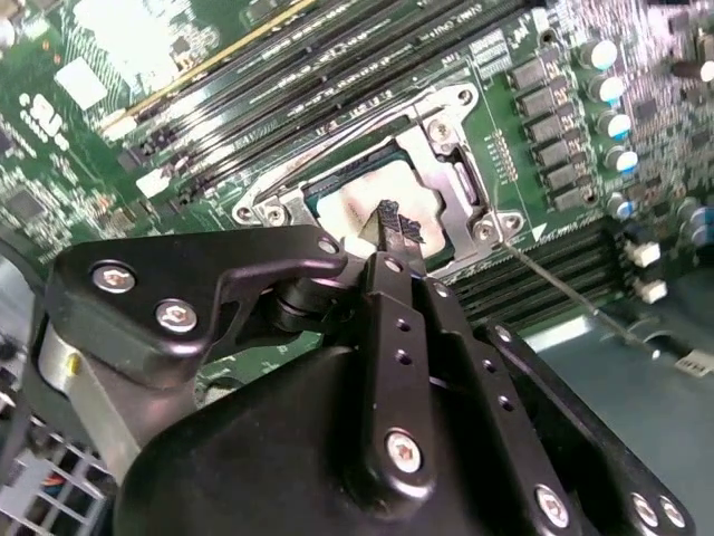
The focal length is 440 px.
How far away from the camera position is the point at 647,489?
82mm

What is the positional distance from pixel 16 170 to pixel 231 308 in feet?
0.430

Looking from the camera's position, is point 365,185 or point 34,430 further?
point 34,430

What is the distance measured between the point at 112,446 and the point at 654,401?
183 millimetres

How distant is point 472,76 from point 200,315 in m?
0.128

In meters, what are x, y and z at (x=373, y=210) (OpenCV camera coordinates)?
(0.007, -0.021, 0.169)

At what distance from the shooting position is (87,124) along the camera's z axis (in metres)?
0.158

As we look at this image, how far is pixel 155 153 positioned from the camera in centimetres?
15.2

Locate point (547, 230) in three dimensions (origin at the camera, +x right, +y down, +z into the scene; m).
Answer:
(0.080, -0.015, 0.185)

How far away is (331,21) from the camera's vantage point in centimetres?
14.1

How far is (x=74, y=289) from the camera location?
0.065m

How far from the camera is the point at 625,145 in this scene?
0.547ft

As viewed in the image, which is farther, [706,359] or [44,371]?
[706,359]

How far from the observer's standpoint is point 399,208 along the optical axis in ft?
0.554

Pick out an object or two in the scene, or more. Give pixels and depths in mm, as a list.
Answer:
- metal-framed socket (451, 183): 163 mm
- cpu (354, 209): 169 mm

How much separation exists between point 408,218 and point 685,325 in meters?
0.124

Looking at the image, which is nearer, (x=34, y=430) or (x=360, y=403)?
(x=360, y=403)

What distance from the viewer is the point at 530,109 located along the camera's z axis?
0.500ft
